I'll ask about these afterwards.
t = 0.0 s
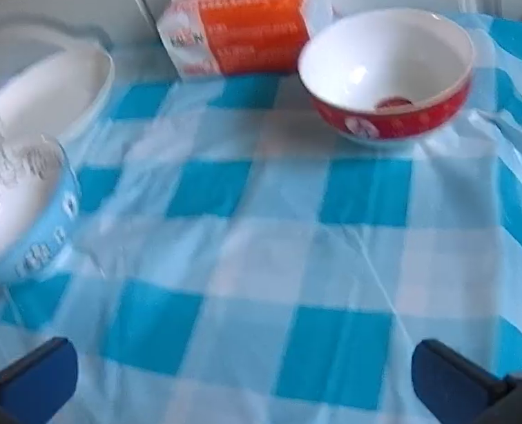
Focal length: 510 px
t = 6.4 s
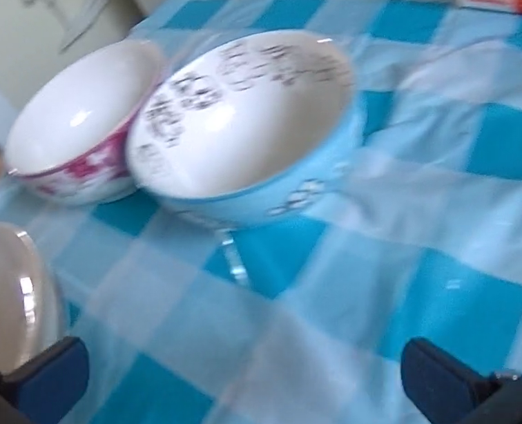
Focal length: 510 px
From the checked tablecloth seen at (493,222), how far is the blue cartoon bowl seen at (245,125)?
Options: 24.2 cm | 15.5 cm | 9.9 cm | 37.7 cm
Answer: 15.5 cm
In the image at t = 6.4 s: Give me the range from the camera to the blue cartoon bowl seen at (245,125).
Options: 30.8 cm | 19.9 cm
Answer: 30.8 cm
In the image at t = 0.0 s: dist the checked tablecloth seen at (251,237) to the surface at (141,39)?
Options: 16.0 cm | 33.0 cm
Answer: 33.0 cm
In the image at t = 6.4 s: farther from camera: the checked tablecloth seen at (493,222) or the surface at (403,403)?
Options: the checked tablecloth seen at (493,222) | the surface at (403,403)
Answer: the checked tablecloth seen at (493,222)
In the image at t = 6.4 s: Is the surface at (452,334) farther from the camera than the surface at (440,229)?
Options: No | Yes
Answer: No
